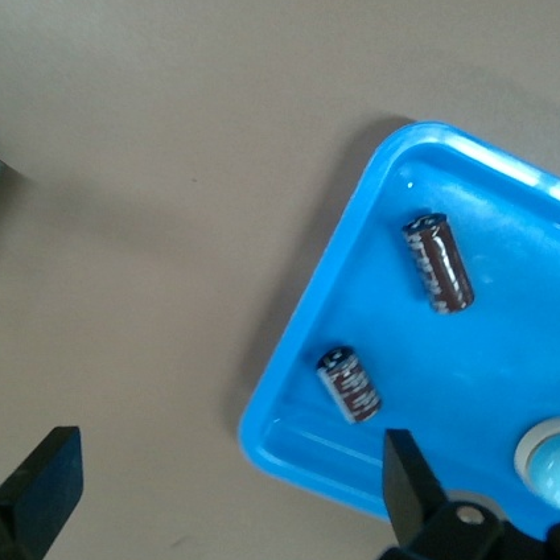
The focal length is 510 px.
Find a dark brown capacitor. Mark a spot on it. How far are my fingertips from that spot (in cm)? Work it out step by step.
Where the fingertips would meet: at (232, 456), depth ≈ 16.4 cm
Dark brown capacitor: at (432, 243), depth ≈ 31.8 cm
Ahead = object depth - fingertip depth = 31.8 - 16.4 = 15.4 cm
Right of the fingertips ≈ 11.5 cm
Down from the fingertips ≈ -7.4 cm
Total distance = sqrt(ahead^2 + right^2 + down^2) = sqrt(15.4^2 + 11.5^2 + (-7.4)^2) = 20.6 cm
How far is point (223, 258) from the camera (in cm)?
35.3
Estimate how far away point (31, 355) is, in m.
0.375
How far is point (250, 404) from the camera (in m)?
0.348
